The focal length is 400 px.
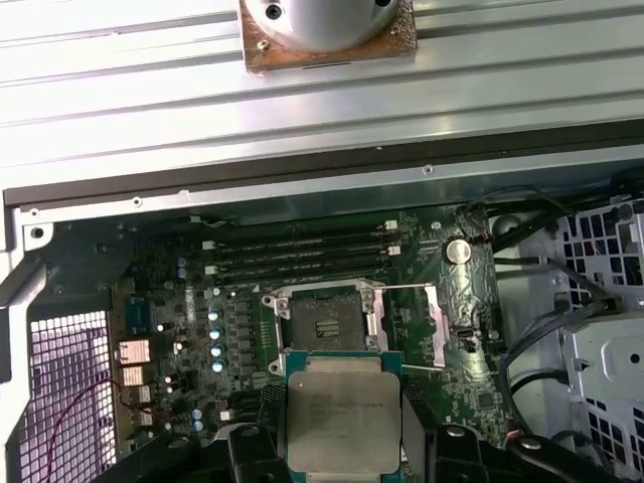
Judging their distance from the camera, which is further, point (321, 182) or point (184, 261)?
point (184, 261)

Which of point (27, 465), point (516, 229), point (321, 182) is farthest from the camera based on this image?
point (516, 229)

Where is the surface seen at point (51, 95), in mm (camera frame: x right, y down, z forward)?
(-246, -138, 363)

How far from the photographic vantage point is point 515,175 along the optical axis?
0.196m

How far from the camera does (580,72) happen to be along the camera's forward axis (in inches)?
14.03

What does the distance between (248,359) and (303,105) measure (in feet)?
0.748

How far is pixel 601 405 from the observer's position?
0.308 meters

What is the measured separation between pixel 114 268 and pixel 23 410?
103 mm

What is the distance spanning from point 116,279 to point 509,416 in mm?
322

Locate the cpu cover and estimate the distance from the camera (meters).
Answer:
[438, 328], 0.325 meters

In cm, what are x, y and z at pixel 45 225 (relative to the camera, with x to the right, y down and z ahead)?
(-13.2, -0.9, 19.0)

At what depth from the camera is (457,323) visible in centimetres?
32.7

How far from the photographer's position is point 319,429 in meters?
0.154

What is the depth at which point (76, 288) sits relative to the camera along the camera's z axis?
0.800 feet

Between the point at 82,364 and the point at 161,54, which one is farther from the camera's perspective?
the point at 161,54

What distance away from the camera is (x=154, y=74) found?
366 millimetres

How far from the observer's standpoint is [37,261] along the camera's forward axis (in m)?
0.200

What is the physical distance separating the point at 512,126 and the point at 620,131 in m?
0.180
